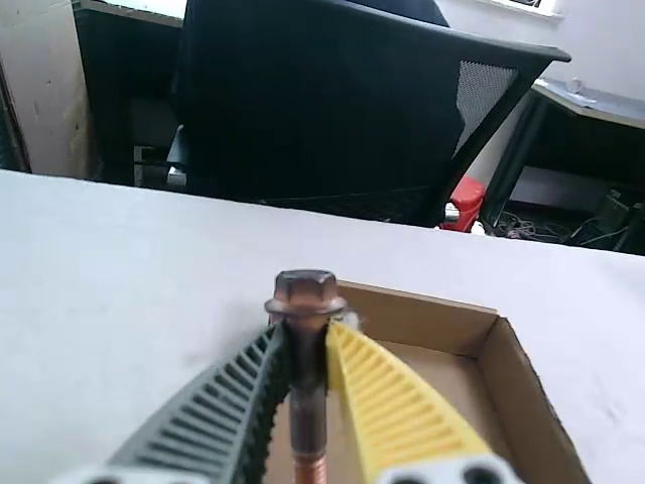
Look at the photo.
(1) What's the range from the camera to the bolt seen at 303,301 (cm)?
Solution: 11 cm.
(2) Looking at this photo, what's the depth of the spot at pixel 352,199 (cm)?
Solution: 67 cm.
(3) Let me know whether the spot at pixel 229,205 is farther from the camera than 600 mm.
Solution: No.
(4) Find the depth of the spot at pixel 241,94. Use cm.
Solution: 55 cm.
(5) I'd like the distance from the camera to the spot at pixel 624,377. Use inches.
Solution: 13 in.
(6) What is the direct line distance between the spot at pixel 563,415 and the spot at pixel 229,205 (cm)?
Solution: 32 cm.
